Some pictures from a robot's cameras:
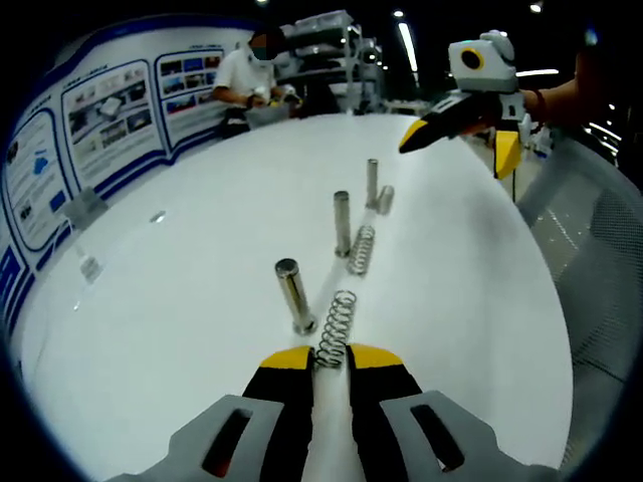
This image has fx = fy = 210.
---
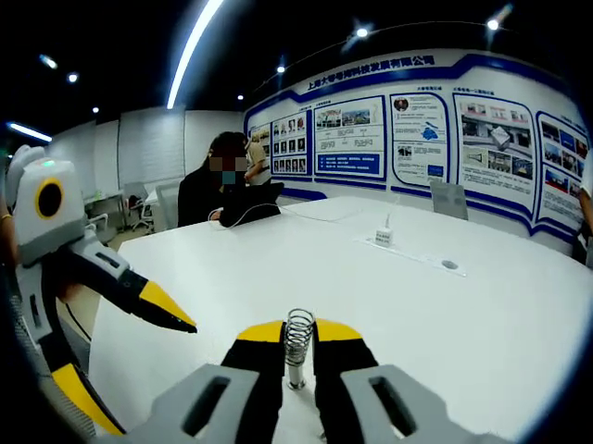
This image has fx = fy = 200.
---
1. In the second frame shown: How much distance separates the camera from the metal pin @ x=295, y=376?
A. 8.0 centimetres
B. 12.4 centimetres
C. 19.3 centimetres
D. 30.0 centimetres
B
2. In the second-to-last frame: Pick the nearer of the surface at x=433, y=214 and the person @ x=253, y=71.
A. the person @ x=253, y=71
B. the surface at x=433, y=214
B
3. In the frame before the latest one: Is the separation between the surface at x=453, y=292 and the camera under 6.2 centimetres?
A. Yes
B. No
B
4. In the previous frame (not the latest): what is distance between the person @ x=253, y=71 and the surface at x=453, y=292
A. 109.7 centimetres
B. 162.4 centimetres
B
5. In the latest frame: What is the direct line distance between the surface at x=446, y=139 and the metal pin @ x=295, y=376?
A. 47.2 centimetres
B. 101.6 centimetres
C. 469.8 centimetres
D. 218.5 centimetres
D
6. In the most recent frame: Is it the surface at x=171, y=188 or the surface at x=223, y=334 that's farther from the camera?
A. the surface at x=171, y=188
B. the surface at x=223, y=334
A
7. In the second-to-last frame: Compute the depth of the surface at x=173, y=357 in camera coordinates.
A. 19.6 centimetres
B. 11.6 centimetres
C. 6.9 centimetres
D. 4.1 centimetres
B
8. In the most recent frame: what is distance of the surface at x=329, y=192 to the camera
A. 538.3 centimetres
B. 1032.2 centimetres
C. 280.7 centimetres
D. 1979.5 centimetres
C
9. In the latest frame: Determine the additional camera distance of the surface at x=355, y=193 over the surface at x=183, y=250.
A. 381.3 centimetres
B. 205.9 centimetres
B
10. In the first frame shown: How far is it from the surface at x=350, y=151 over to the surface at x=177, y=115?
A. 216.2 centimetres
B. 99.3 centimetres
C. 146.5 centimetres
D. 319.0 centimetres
A
